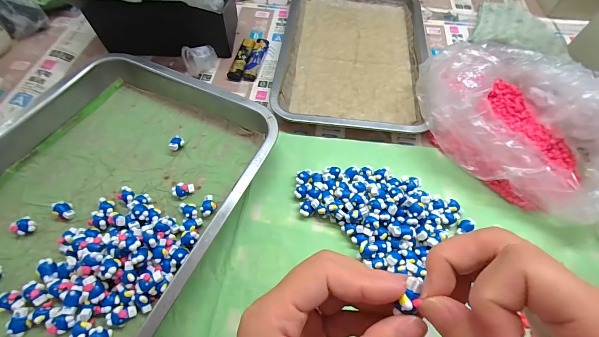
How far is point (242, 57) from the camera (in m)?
0.410
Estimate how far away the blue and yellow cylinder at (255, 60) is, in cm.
41.7
